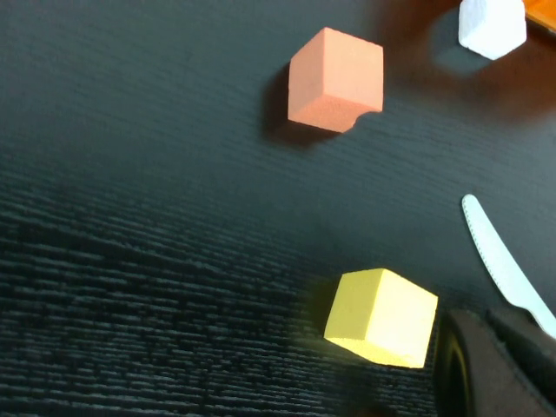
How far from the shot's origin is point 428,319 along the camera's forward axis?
0.264 metres

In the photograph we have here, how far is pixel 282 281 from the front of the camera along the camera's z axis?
0.876 ft

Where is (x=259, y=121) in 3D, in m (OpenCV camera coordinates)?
(-0.008, -0.051, 0.281)

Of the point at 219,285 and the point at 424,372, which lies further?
the point at 424,372

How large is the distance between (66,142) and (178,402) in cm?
18.7

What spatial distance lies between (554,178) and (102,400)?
34.4 cm

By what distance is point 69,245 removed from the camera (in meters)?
0.224

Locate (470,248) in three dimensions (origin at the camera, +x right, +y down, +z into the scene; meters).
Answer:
(0.124, 0.021, 0.336)

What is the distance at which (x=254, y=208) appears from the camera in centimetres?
26.8

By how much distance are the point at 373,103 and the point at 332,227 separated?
0.227ft

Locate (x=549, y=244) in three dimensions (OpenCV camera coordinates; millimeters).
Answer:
(193, 20, 373)

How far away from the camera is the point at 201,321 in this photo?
9.57 inches

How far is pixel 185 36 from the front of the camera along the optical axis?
27.1 cm

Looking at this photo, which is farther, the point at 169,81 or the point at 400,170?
the point at 400,170

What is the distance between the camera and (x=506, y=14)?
0.359 metres

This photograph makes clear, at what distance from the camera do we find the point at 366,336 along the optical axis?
9.69 inches

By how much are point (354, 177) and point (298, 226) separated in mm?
50

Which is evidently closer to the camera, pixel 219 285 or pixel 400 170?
pixel 219 285

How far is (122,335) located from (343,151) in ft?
0.519

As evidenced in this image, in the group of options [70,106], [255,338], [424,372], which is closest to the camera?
[255,338]

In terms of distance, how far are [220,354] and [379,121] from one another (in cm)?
25.7

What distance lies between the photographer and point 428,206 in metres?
0.326

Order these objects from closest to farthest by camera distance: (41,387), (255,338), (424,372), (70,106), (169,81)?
(255,338), (41,387), (70,106), (169,81), (424,372)
